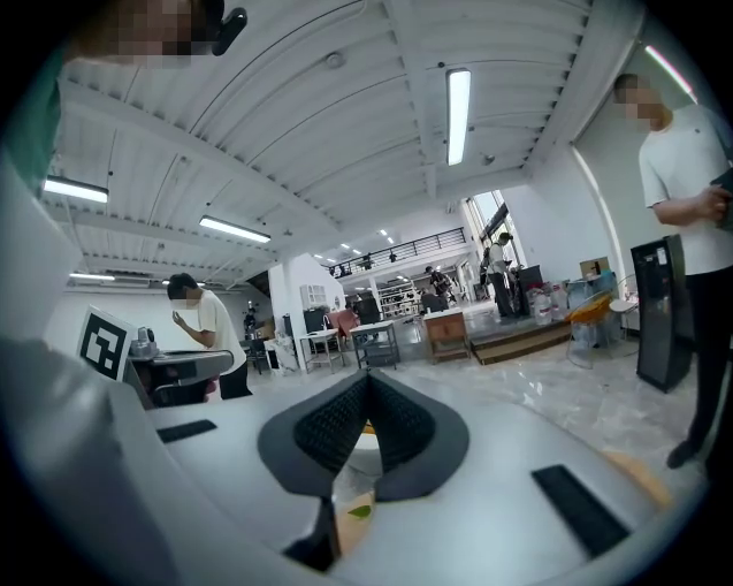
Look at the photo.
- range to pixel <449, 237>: 5982mm.
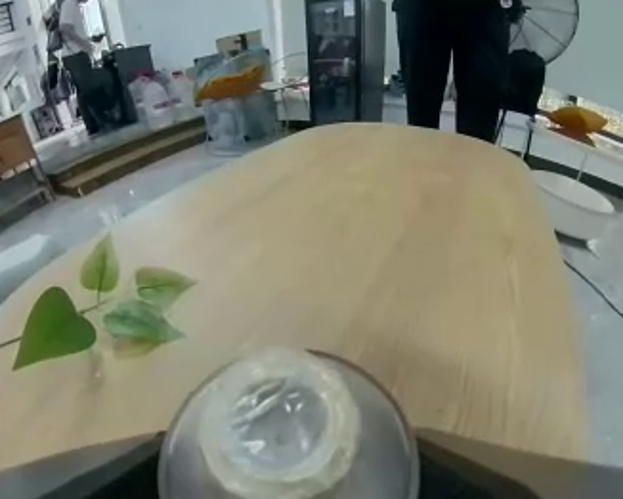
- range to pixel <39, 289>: 227mm.
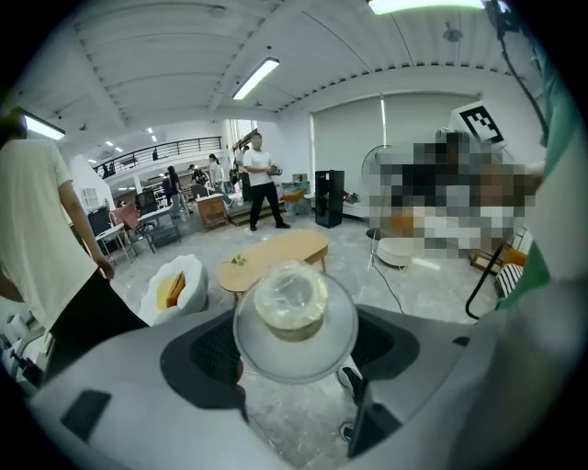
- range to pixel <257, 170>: 2274mm.
